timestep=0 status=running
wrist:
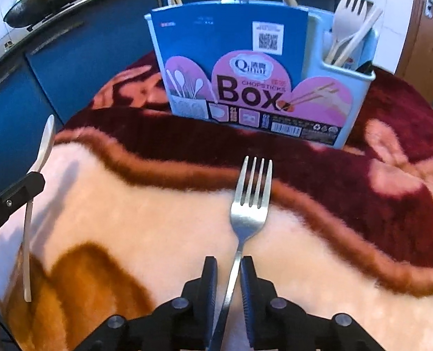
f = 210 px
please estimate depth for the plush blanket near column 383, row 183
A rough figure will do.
approximately 14 cm
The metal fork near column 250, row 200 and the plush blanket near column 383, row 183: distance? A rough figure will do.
approximately 12 cm
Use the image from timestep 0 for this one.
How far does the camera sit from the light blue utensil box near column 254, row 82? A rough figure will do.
approximately 15 cm
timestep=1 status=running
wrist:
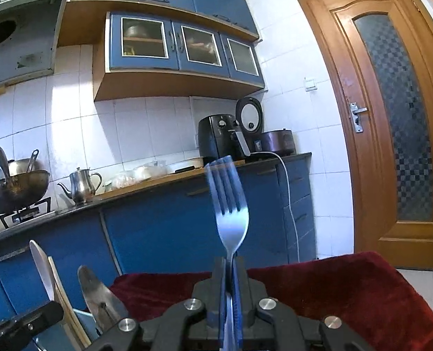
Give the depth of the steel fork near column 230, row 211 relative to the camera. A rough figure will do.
approximately 13 cm
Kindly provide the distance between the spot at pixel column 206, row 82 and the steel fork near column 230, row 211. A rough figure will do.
approximately 122 cm
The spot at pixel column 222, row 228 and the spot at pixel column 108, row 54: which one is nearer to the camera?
the spot at pixel column 222, row 228
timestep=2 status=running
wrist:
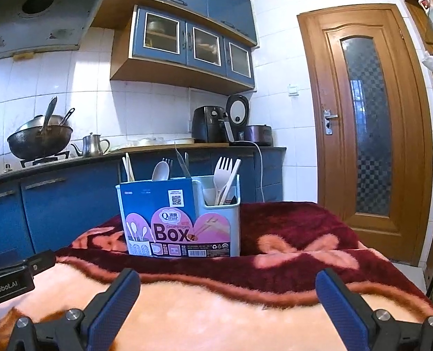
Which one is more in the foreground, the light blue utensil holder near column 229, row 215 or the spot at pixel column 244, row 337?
the spot at pixel column 244, row 337
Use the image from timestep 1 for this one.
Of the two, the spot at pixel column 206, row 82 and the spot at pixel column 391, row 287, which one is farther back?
the spot at pixel column 206, row 82
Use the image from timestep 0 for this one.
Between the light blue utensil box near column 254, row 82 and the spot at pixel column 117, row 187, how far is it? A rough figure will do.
approximately 14 cm
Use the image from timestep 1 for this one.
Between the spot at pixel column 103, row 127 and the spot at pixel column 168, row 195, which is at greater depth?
the spot at pixel column 103, row 127
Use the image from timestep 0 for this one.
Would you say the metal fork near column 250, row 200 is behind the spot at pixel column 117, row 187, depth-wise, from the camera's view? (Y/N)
N
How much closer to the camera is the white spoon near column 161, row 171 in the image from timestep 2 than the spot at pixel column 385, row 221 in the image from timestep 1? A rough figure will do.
61 cm
